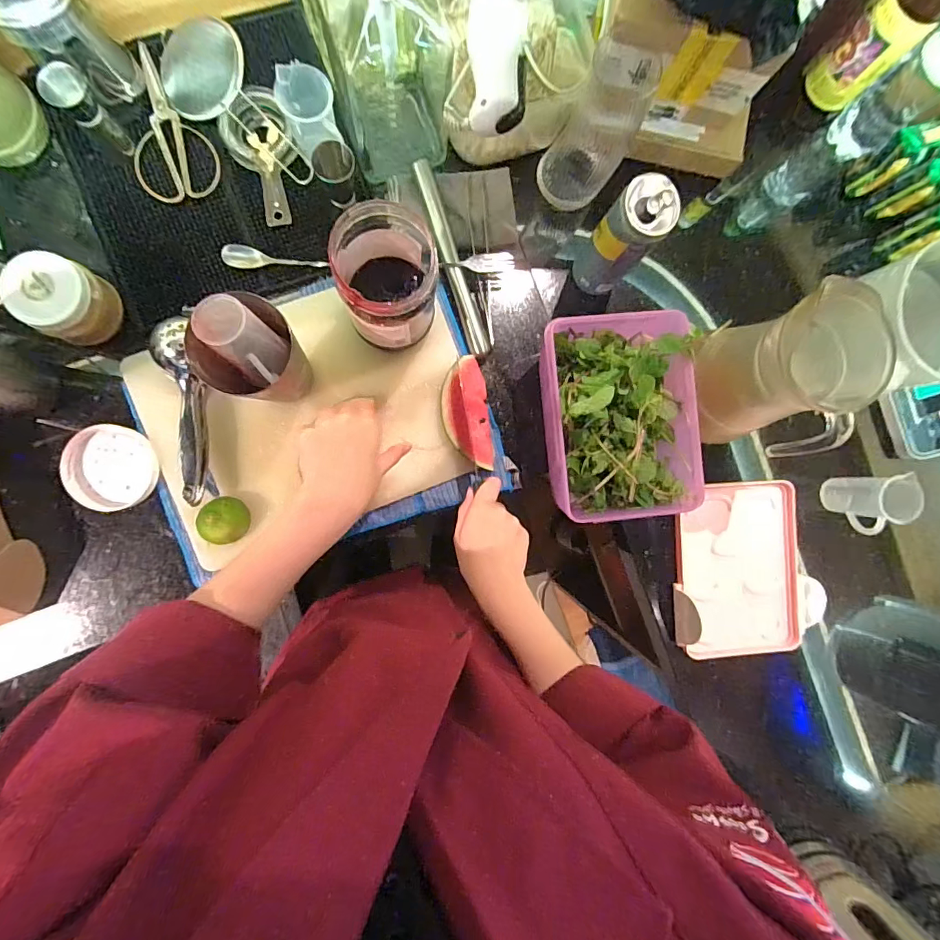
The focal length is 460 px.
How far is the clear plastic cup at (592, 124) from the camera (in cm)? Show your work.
Opposite edges: (638, 48), (556, 210)
Actual size ~ 19.9 cm
Size in pixels = sqrt((638 - 556)**2 + (210 - 48)**2) = 182 px
Depth = focal length * actual size / size in pixels = 460 * 19.9 / 182 = 50.3 cm
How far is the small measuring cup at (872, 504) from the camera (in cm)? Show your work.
Opposite edges: (822, 505), (925, 497)
Actual size ~ 12.3 cm
Size in pixels = sqrt((925 - 822)**2 + (505 - 497)**2) = 103 px
Depth = focal length * actual size / size in pixels = 460 * 12.3 / 103 = 54.9 cm
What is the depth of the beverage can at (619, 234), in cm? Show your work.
Opposite edges: (672, 182), (576, 285)
Actual size ~ 14.7 cm
Size in pixels = sqrt((672 - 576)**2 + (285 - 182)**2) = 141 px
Depth = focal length * actual size / size in pixels = 460 * 14.7 / 141 = 48.0 cm
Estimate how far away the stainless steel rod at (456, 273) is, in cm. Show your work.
Opposite edges: (423, 159), (486, 357)
Actual size ~ 23.5 cm
Size in pixels = sqrt((486 - 423)**2 + (357 - 159)**2) = 208 px
Depth = focal length * actual size / size in pixels = 460 * 23.5 / 208 = 52.0 cm
